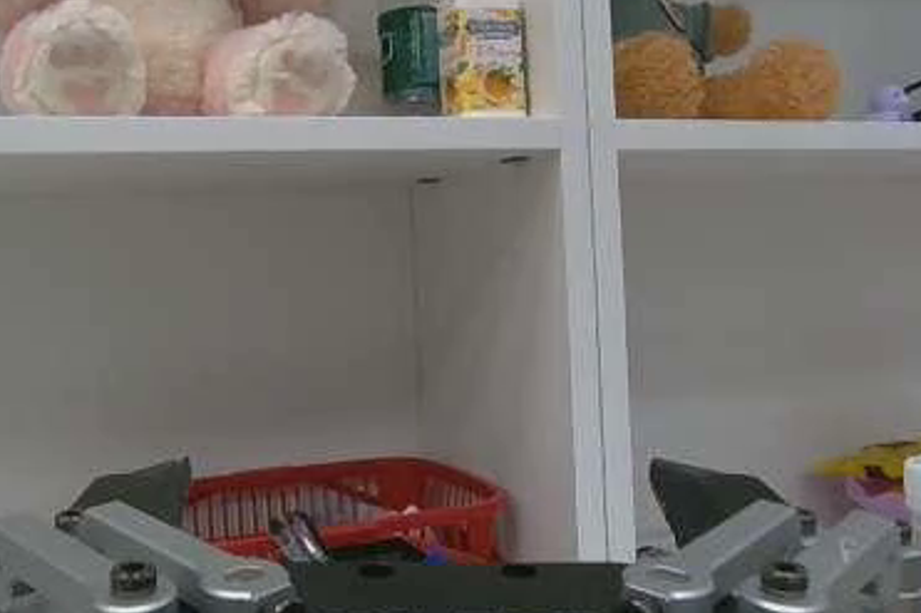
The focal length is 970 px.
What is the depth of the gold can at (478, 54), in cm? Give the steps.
Actual size ~ 4.9 cm
Endpoints: (443, 54), (525, 54)
Apparent size = 525 - 443 = 82 px
Distance = focal length * actual size / apparent size = 970 * 4.9 / 82 = 58.0 cm
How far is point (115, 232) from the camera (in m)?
0.706
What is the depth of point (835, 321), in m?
0.919
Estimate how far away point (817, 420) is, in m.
0.911
